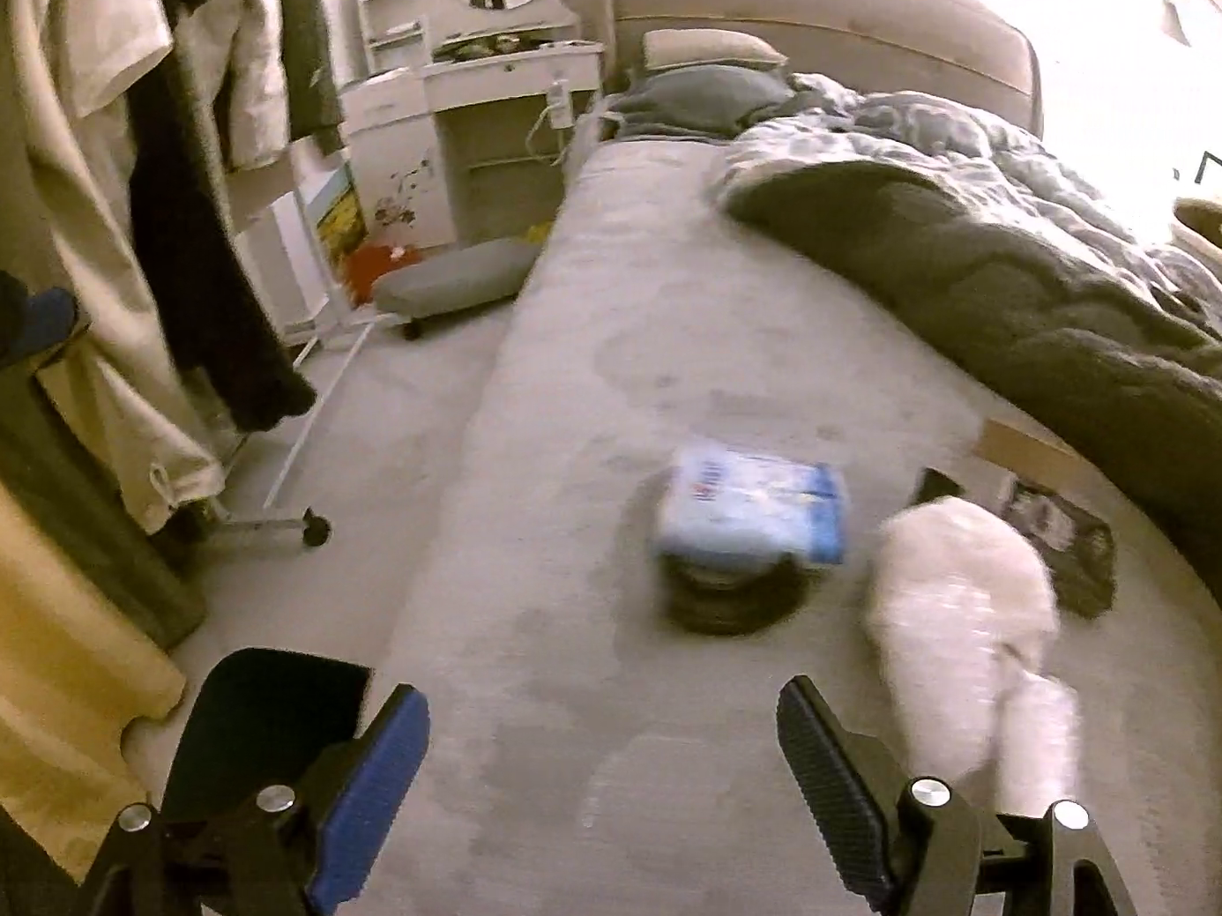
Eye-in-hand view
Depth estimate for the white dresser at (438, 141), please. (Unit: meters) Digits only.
1.196
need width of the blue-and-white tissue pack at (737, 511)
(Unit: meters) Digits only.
0.071
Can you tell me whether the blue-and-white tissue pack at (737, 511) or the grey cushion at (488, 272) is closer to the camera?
blue-and-white tissue pack
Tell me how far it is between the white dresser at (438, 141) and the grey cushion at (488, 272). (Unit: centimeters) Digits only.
50.2
